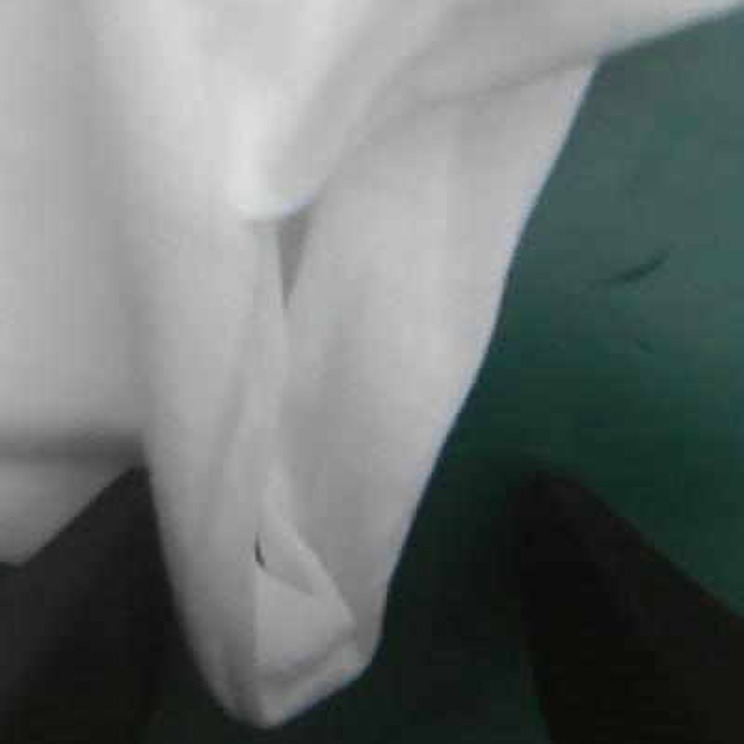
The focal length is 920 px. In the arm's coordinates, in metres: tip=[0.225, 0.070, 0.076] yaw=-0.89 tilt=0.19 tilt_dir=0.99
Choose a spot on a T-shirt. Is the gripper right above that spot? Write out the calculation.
T-shirt: at (305, 597)
Where the gripper would land: (350, 536)
Offset right in the image ≈ -0.005 m
Offset up in the image ≈ -0.001 m
Image right, in the arm's axes = (cos(yaw), sin(yaw)) = (cos(-0.89), sin(-0.89)) = (0.629, -0.777)
Image up, in the arm's axes = (-sin(yaw), cos(yaw)) = (0.777, 0.629)
Move = offset right · image right + offset up · image up = -0.005 · (0.629, -0.777) + (-0.001) · (0.777, 0.629) = (-0.004, 0.003) m
Target = tip + move = (0.225, 0.070) + (-0.004, 0.003) = (0.221, 0.073) m
Length of the move = √((-0.004)² + 0.003²) = 0.005 m
Lined up (within 0.02 m)? 0.005 < 0.02, so yes
